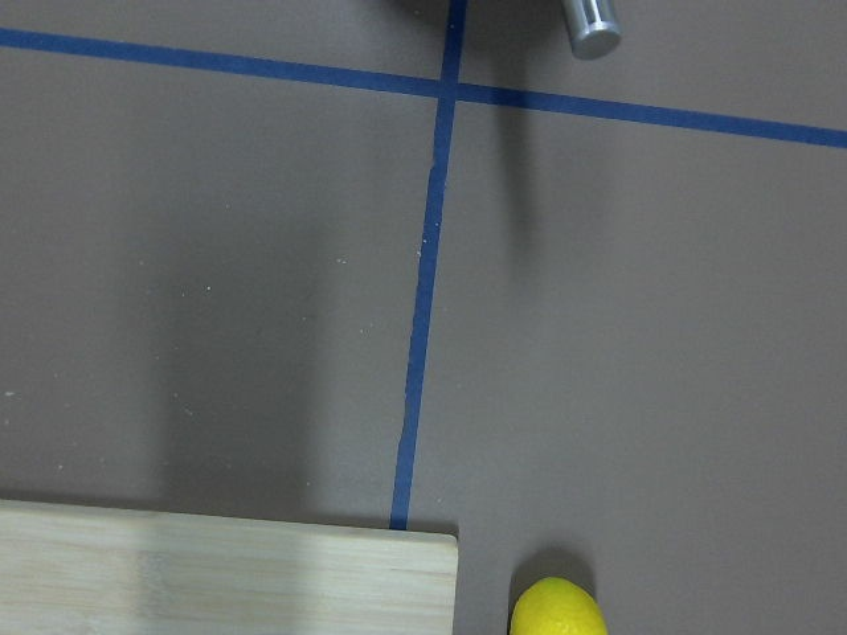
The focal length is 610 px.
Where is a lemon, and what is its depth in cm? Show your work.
Position in the image: (553, 607)
Edge pixels: (515, 605), (597, 605)
Size in pixels = 597 - 515 = 82 px
Physical size ≈ 4.4 cm
Depth = focal length · physical size / size in pixels = 610 · 4.4 / 82 = 32.7 cm
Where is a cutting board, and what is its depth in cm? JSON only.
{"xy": [84, 569], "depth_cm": 34.0}
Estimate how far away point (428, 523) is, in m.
0.358
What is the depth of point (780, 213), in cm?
35.8
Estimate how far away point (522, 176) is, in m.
0.354
